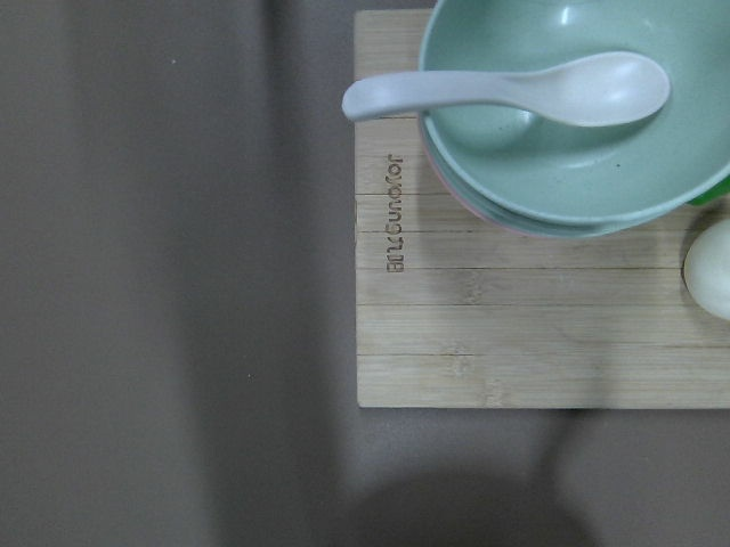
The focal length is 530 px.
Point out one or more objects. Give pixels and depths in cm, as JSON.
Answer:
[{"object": "wooden board", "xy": [478, 329], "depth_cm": 32.6}]

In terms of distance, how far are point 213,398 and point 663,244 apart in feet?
0.98

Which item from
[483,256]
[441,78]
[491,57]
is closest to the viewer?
[441,78]

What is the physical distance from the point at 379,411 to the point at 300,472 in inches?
2.60

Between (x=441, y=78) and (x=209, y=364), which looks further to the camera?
(x=209, y=364)

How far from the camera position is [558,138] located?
0.862 feet

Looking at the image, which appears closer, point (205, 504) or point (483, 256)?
point (483, 256)

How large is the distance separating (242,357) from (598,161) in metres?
0.24

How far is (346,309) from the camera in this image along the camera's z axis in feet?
1.11

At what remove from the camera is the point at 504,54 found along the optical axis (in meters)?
0.26

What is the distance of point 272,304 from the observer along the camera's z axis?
1.114 feet

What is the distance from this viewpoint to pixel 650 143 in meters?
0.24

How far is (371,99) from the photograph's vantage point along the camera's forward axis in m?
0.22

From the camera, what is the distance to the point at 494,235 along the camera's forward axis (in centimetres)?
32.2

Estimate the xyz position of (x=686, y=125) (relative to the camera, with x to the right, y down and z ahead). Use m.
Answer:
(0.142, -0.065, 0.233)

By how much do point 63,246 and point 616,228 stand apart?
1.077 feet

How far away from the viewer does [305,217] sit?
33.5 centimetres

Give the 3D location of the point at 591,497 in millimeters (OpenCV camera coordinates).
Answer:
(144, 145, 337)
